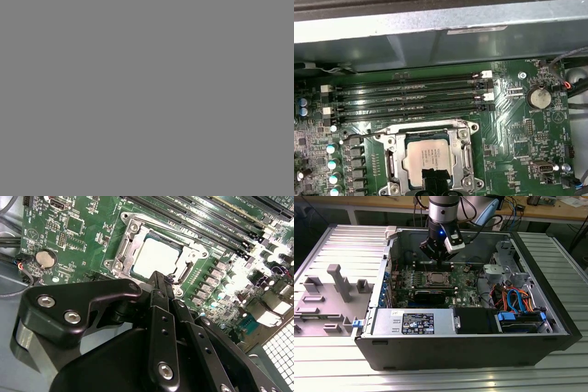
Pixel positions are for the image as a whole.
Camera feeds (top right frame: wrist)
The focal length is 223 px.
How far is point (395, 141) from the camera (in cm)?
21.3
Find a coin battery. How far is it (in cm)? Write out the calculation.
Pixel: (540, 98)
Edges: (531, 89), (547, 106)
Size in the image = √((547 − 531)² + (106 − 89)²) = 23 px
Actual size ≈ 2.3 cm
Distance = focal length × actual size ÷ size in the image = 223 × 2.3 ÷ 23 = 22.3 cm
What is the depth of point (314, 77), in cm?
21.9
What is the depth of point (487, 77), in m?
0.206
